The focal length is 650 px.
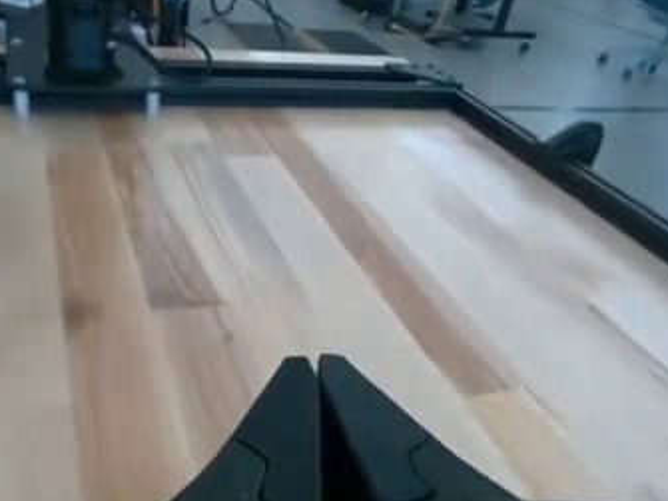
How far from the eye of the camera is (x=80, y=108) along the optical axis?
525 millimetres

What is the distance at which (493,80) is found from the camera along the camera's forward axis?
393.8 cm

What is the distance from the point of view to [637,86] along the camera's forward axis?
171.65 inches

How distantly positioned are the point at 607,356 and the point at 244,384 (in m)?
0.204

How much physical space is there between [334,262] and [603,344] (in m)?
0.157

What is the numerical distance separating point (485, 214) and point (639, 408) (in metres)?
0.195

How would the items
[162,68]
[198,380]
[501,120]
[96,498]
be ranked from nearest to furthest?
1. [96,498]
2. [198,380]
3. [162,68]
4. [501,120]

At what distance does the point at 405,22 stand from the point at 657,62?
1.734 meters

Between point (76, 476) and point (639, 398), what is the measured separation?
0.274 m

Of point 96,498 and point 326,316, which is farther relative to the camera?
point 326,316

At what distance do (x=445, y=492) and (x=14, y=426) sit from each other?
0.232 m

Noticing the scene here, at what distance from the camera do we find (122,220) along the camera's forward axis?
1.281ft

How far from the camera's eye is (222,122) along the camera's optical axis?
55.6 centimetres

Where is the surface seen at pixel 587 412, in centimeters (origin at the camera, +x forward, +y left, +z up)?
(32.7, -12.0, -7.9)

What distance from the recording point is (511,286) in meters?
0.415

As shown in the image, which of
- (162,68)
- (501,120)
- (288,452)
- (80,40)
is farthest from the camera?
(501,120)

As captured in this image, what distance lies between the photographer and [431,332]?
1.172 ft

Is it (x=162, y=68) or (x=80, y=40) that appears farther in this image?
(x=162, y=68)

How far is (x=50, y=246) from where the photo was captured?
0.352m

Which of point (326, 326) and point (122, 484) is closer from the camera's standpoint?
point (122, 484)

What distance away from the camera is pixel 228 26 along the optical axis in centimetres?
391.3

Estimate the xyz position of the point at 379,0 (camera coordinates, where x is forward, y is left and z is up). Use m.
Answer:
(4.713, -0.301, 1.752)

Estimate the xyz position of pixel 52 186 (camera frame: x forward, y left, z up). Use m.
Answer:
(0.409, 0.187, 0.043)
